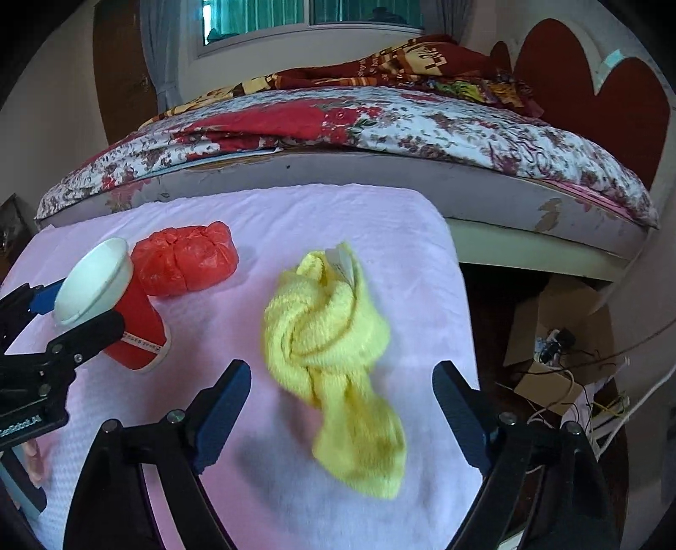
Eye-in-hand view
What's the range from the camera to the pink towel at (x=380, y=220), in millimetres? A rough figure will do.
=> From the viewpoint of this photo, the pink towel at (x=380, y=220) is 249mm away.
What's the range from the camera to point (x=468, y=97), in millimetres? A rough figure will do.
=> From the viewpoint of this photo, point (x=468, y=97) is 722mm away.
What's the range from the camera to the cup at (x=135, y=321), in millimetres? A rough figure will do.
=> From the viewpoint of this photo, the cup at (x=135, y=321) is 126mm away.
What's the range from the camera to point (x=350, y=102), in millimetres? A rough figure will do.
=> From the viewpoint of this photo, point (x=350, y=102) is 349mm away.
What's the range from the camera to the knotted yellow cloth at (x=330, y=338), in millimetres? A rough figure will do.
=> From the viewpoint of this photo, the knotted yellow cloth at (x=330, y=338) is 108mm away.
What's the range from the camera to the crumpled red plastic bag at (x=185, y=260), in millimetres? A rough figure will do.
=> From the viewpoint of this photo, the crumpled red plastic bag at (x=185, y=260) is 167mm away.
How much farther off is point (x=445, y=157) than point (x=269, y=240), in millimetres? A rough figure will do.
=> Point (x=445, y=157) sits deeper in the scene than point (x=269, y=240), by 69mm.
